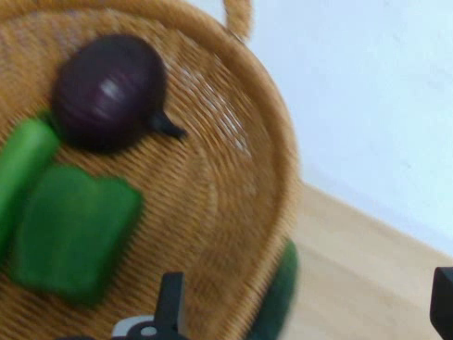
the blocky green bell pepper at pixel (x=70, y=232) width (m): 0.058
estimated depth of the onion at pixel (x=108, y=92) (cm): 33.4
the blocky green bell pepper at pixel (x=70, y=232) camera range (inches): 12.3
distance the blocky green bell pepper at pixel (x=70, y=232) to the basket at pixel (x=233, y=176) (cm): 12.8
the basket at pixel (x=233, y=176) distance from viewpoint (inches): 15.4
